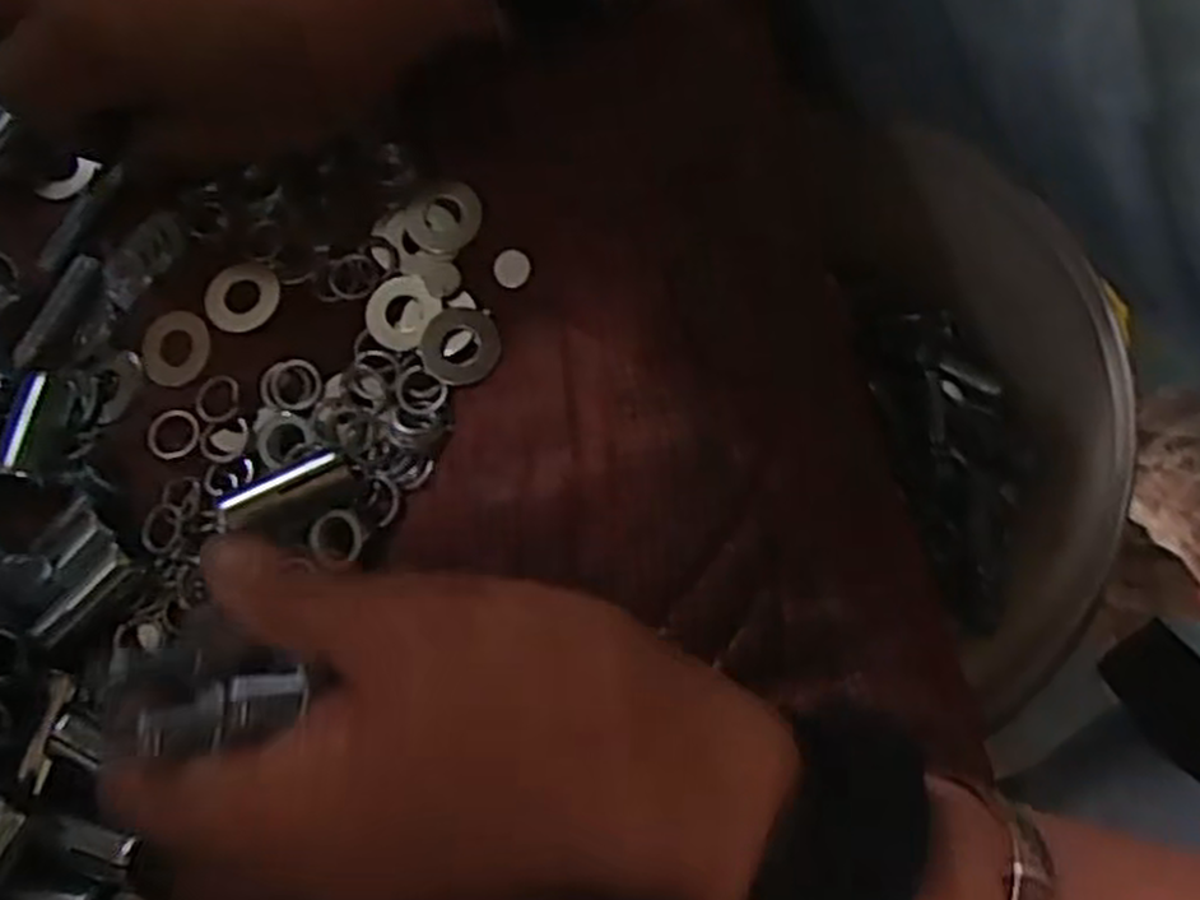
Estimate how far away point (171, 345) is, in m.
0.275
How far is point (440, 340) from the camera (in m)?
0.266
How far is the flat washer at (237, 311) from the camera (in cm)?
27.8
